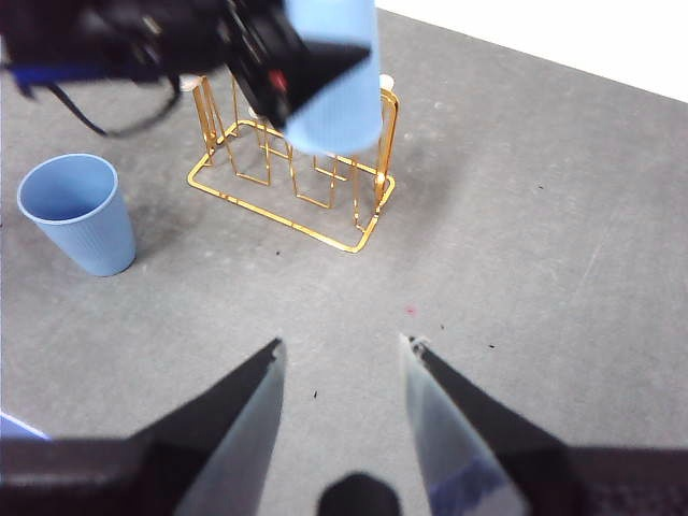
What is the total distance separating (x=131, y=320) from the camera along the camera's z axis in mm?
477

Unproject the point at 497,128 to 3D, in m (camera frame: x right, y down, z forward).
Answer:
(0.201, -0.178, 0.676)

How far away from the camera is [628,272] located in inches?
22.02

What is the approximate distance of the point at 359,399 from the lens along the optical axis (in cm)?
45.5

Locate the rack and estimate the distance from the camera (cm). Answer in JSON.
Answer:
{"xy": [274, 215], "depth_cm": 56.1}

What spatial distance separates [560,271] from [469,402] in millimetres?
505

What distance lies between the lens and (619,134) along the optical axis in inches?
27.13

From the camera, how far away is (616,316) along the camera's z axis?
526 millimetres

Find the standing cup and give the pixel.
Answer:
(76, 215)

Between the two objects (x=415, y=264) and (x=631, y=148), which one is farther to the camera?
(x=631, y=148)

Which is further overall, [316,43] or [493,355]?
[493,355]

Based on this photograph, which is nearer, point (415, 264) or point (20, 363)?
point (20, 363)

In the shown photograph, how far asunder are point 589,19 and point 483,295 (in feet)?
1.573

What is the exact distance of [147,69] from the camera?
261 millimetres

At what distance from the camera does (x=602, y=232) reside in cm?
58.8

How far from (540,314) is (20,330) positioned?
1.700 feet

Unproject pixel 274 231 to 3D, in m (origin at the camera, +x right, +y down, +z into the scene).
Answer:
(-0.088, -0.028, 0.550)

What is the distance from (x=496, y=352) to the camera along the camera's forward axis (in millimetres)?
492

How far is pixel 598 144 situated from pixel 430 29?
1.071 feet
